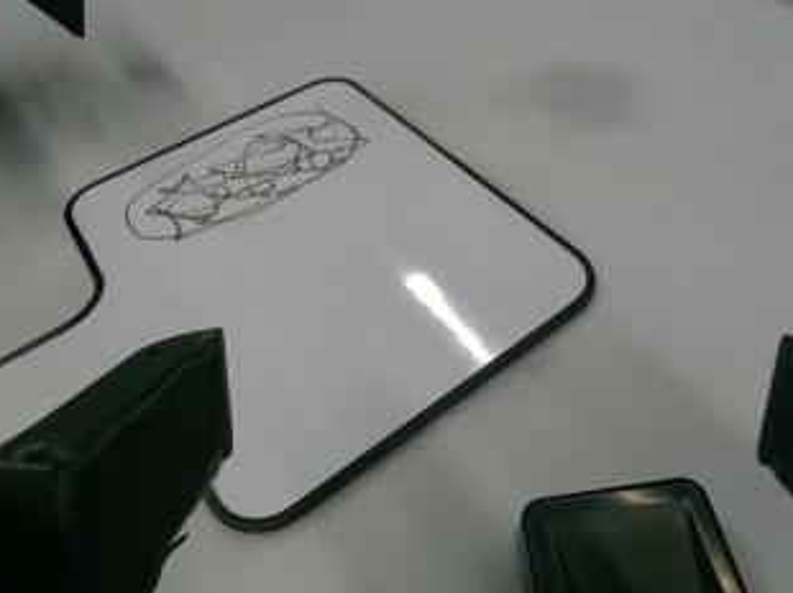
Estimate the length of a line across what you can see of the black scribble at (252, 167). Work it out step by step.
Actual span ≈ 11.4 cm
Edge pixels: (130, 229), (343, 123)
Span in the image = √((343 - 130)² + (229 - 123)²) = 238 px
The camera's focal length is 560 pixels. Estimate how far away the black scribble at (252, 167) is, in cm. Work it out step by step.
Depth = focal length · actual span / span in the image = 560 · 11.4 / 238 = 26.8 cm
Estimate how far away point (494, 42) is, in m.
0.333
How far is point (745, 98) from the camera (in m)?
0.284
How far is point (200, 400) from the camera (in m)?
0.077
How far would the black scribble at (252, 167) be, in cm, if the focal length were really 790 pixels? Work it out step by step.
Depth = focal length · actual span / span in the image = 790 · 11.4 / 238 = 37.8 cm
